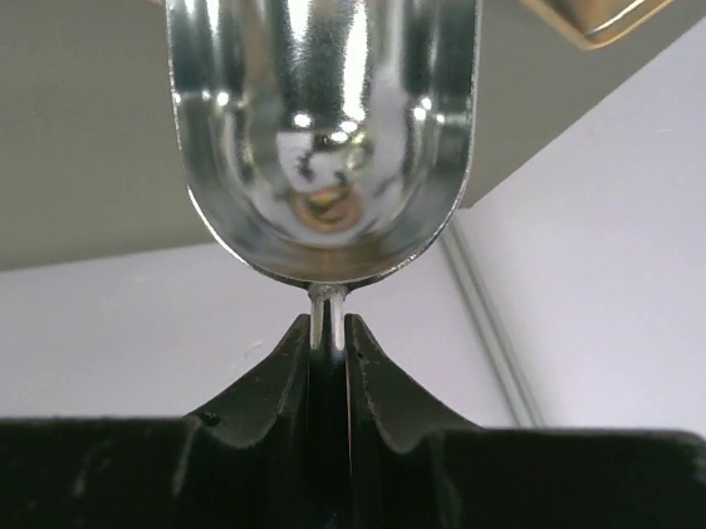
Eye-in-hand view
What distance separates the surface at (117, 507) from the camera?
Approx. 3.0 centimetres
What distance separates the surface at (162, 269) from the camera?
Approx. 54.8 centimetres
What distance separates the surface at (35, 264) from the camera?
Approx. 46.5 centimetres
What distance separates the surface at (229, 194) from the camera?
Approx. 10.0 centimetres
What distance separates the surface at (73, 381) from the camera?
Approx. 47.1 centimetres
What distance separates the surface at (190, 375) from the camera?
Approx. 51.9 centimetres
